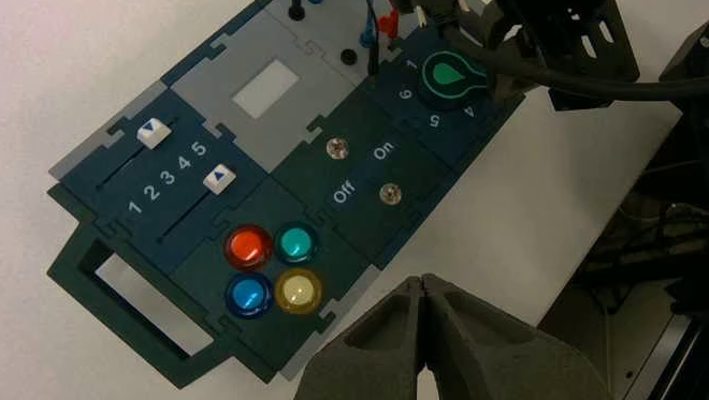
> Does the point at (428,136) fall at a range of less than 50 centimeters from the camera?
Yes.
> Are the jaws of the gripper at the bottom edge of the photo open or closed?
Closed or nearly closed
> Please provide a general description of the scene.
A control panel made of interlocking dark blue, dark green and grey pieces lies at an angle on a pale surface. It carries sliders, coloured round buttons, switches marked On and Off, and a dial, and it has a handle at one end. Dark gripper jaws appear at the bottom edge, and black mechanical equipment is visible at the upper right.
> camera to the point at (371,291) longer than camera to the point at (315,181)?
Yes.
> The point at (162,65) or the point at (261,391): which one is nearer the camera?
The point at (261,391).
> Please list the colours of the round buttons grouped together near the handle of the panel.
Red, green, blue and yellow
> which one is more distant the knob at pixel (451,75) or the point at (489,260)
The point at (489,260).
